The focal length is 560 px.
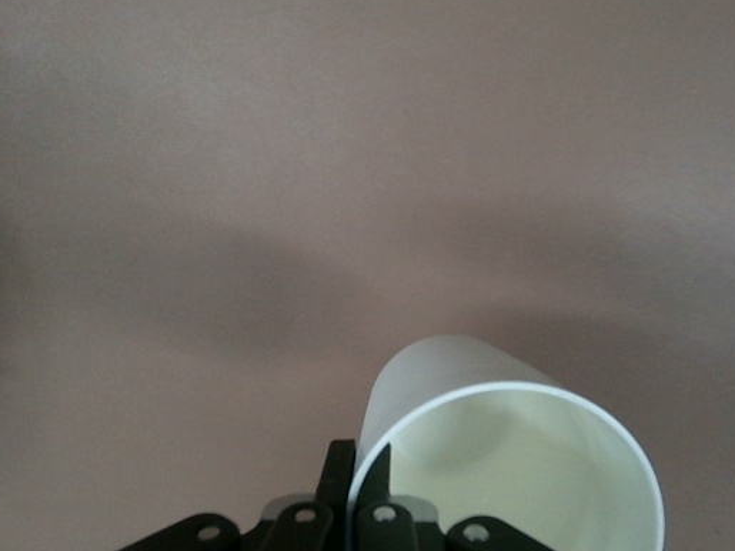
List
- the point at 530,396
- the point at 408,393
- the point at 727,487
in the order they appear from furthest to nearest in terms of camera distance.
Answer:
the point at 727,487, the point at 530,396, the point at 408,393

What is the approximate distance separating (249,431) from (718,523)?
0.29 meters

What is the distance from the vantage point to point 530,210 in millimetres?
300

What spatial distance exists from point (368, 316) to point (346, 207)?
0.206ft

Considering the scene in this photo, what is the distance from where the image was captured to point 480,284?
0.31 m

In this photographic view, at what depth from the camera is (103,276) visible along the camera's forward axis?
32.6 cm

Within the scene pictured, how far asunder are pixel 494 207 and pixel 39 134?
255 millimetres

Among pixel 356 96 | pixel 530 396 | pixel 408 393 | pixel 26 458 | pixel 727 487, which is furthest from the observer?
pixel 26 458

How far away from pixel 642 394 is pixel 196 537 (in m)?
0.28

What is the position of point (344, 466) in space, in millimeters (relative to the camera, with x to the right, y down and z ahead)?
(-6, 50, 144)

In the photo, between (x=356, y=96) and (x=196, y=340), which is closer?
(x=356, y=96)

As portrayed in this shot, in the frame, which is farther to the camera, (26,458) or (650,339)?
(26,458)

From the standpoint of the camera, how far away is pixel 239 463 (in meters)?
0.34

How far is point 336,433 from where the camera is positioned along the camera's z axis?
332mm

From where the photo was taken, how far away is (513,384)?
136mm

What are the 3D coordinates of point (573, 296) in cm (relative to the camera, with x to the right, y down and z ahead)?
(11.6, 1.2, 30.6)

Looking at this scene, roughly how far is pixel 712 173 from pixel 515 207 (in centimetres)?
10.7

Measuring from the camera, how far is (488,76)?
11.37 inches

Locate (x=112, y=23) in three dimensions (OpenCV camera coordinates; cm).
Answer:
(-13.6, -13.4, 30.0)

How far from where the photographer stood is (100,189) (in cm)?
31.7

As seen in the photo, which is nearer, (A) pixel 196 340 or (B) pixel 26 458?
(A) pixel 196 340

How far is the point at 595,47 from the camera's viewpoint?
282 mm

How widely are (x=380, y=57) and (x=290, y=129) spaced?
0.06 meters
